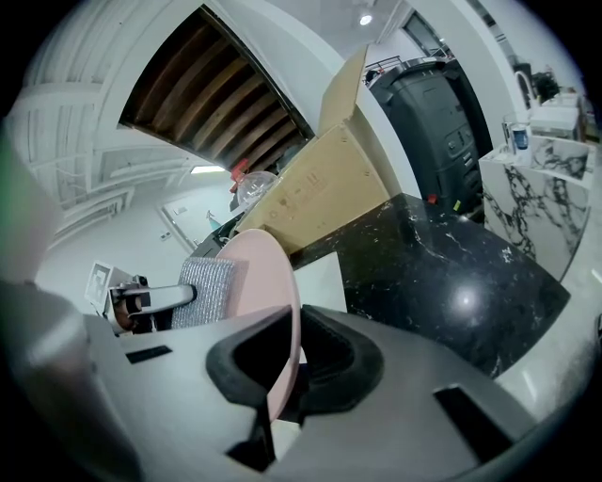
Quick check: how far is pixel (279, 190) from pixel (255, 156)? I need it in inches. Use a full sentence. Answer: Pixel (279, 190) and pixel (255, 156) sit about 81.0 inches from each other.
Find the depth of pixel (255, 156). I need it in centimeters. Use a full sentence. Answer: The camera sees pixel (255, 156) at a depth of 202.1 centimeters.
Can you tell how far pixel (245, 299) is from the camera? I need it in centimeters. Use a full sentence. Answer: Measured from the camera, pixel (245, 299) is 16.0 centimeters away.
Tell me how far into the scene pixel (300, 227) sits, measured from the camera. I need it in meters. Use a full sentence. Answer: In camera coordinates, pixel (300, 227) has a depth of 0.516 meters.
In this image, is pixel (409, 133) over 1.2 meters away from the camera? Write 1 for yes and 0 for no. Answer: 0
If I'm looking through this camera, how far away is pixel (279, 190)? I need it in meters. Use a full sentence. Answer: Pixel (279, 190) appears at a camera distance of 0.442 meters.
